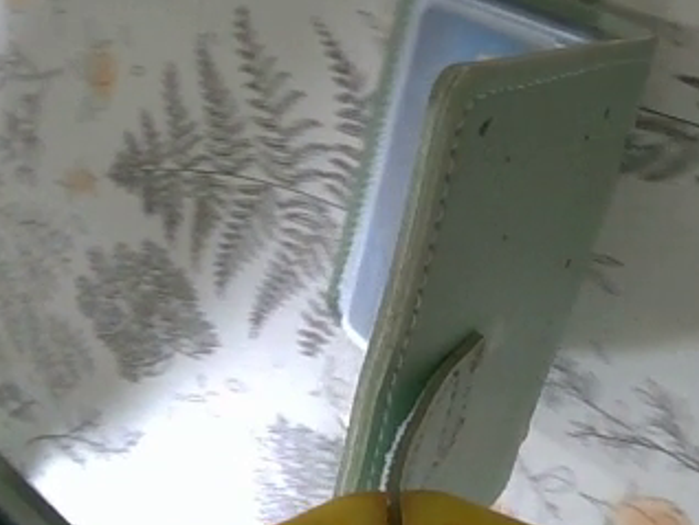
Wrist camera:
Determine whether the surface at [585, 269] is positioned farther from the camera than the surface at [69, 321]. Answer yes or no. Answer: no
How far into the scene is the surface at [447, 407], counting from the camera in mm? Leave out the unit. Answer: 134
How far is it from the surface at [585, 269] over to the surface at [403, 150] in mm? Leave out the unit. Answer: 59
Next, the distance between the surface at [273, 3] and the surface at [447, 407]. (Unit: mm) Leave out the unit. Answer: 150
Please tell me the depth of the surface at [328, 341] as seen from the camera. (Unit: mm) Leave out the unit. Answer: 258
